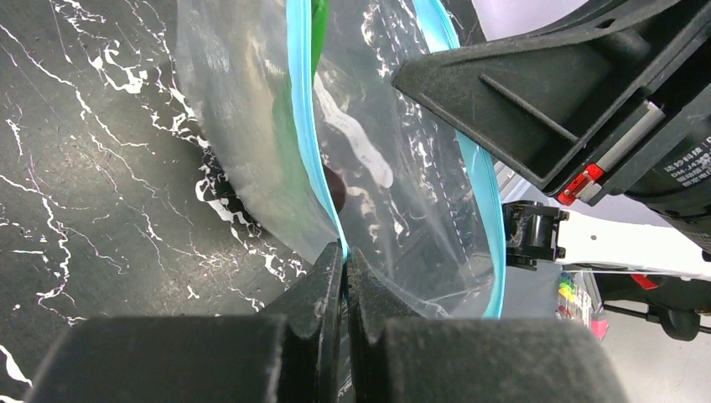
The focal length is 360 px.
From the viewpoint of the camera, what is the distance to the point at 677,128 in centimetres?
13.5

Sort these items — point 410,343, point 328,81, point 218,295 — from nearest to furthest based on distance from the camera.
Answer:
point 410,343 < point 218,295 < point 328,81

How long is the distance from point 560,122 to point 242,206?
0.966 feet

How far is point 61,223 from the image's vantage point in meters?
0.284

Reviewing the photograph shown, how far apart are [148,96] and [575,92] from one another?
32.6cm

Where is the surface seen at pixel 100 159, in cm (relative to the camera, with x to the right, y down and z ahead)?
(-20.8, -3.8, 29.9)

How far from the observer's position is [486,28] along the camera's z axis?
614mm

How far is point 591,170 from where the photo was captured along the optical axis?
0.147 meters

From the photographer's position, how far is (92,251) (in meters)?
0.296

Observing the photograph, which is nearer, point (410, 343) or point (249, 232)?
point (410, 343)

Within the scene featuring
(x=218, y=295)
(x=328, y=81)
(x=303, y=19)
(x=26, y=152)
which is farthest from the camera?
(x=328, y=81)

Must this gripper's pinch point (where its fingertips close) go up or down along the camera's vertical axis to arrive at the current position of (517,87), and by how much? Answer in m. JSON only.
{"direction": "up", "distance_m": 0.068}

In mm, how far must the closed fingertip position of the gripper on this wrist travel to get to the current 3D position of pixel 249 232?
245

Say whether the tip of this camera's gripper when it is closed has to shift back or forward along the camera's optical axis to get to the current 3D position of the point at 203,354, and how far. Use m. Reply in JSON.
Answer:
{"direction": "back", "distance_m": 0.117}

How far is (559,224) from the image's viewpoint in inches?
17.51

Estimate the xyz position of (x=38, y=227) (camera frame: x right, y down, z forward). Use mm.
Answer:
(-240, 18, 276)

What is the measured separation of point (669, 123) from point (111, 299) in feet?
1.244

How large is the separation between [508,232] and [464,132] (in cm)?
35.2

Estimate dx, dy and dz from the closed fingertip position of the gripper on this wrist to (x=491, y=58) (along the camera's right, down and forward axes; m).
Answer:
(0.061, -0.079, -0.001)

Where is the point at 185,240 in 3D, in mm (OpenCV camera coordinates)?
(-153, 33, 337)

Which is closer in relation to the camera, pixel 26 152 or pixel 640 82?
pixel 640 82

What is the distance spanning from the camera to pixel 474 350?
3.2 cm

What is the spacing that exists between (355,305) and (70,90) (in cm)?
32.6

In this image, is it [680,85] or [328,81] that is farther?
[328,81]

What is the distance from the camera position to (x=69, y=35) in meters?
0.288

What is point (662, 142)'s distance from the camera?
5.43 inches

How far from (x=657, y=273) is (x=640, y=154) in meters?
0.368
